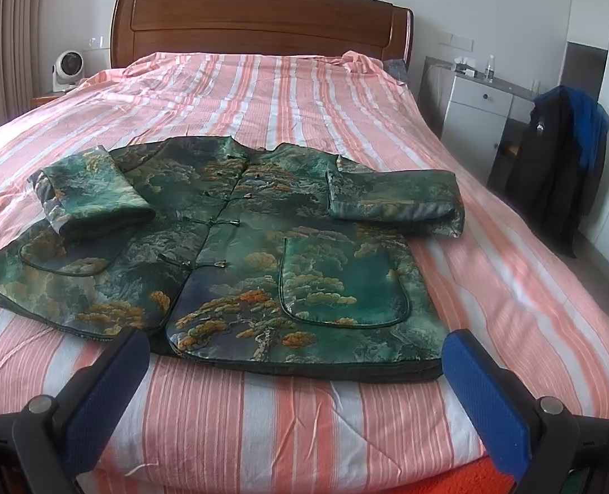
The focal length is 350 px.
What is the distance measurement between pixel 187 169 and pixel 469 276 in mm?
561

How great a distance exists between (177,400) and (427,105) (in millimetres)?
2184

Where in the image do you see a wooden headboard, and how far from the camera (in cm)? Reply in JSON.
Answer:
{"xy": [262, 19], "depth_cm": 172.8}

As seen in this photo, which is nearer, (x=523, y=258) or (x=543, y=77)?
(x=523, y=258)

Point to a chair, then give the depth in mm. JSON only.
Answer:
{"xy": [559, 159], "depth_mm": 1478}

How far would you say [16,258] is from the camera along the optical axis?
0.341 m

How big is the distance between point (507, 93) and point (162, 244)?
81.65 inches

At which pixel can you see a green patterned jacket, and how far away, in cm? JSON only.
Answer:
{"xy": [234, 260], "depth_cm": 42.7}

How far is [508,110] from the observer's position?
1718mm

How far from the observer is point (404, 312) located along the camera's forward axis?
37.7cm

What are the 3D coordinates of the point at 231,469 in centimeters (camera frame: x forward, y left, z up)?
(26.2, 6.4, -20.2)

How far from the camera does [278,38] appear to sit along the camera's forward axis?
70.15 inches

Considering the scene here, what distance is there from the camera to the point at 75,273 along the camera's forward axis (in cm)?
35.2

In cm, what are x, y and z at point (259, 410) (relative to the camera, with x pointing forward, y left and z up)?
(29.5, 4.1, -15.3)

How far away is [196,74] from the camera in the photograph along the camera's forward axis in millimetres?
1509

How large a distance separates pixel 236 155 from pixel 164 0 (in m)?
1.731

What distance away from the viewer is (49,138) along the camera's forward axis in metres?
0.732

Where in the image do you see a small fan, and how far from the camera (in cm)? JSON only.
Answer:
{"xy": [65, 70], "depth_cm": 171.1}

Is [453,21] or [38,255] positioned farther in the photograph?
[453,21]

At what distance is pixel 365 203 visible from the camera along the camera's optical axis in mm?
547
